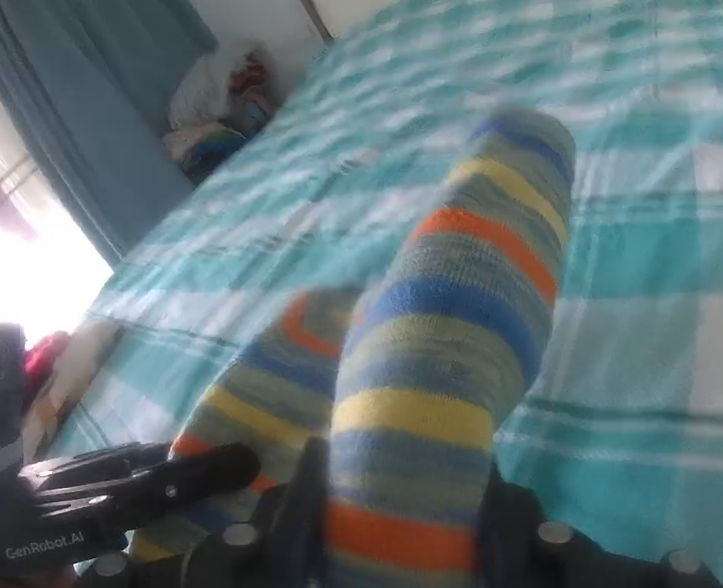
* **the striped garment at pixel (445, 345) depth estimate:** 9.9 cm
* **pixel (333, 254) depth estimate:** 42.8 cm
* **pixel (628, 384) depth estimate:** 17.2 cm
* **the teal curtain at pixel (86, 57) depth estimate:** 150.7 cm
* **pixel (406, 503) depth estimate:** 8.2 cm
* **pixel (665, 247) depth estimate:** 21.1 cm
